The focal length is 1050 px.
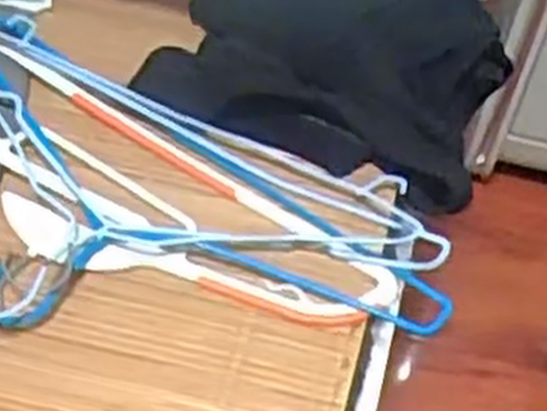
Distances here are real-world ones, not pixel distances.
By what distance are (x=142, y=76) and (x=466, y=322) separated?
541 mm

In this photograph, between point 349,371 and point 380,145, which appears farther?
point 380,145

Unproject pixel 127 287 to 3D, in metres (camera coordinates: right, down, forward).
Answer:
(-0.094, 0.053, 0.673)

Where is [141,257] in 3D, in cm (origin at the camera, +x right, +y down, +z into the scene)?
(-8.6, 3.4, 68.2)

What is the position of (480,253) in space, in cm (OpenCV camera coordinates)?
(24.0, 5.7, 125.1)

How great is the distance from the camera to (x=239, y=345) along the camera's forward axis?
2.141 ft

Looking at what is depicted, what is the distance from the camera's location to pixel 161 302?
66.8 centimetres

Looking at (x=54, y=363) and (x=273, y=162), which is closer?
(x=54, y=363)

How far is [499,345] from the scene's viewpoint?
45.88 inches

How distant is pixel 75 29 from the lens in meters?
0.868

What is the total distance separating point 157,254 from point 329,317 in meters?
0.119

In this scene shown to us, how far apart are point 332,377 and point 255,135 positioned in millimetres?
203

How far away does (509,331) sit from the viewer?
46.30 inches

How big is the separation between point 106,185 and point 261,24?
0.171 m

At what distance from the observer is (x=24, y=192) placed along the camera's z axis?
71.7 cm

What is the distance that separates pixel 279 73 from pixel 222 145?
65 mm

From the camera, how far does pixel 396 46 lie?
2.608ft

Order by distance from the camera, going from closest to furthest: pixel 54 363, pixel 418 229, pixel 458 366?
pixel 54 363, pixel 418 229, pixel 458 366

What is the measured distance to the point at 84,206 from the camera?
71.3cm

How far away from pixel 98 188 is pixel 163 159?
61 millimetres

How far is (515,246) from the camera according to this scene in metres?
1.268

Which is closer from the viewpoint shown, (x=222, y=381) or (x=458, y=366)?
(x=222, y=381)

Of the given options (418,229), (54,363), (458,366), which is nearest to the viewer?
(54,363)
